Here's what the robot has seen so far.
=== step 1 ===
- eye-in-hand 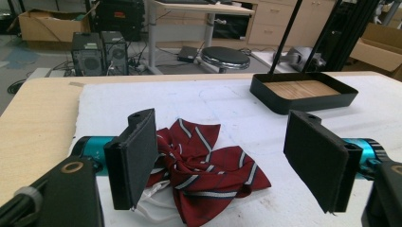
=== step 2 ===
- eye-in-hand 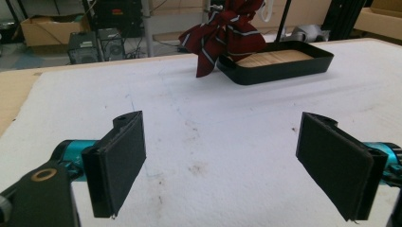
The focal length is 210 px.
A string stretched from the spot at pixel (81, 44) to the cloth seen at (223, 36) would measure one hundred thirty centimetres.
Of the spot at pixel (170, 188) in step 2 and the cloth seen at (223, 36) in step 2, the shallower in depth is the spot at pixel (170, 188) in step 2.
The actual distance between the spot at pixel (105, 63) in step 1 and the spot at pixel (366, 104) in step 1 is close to one hundred forty-six centimetres.
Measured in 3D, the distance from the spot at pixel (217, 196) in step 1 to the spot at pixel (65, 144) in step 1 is twenty centimetres.
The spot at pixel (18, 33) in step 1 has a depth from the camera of two hundred one centimetres.
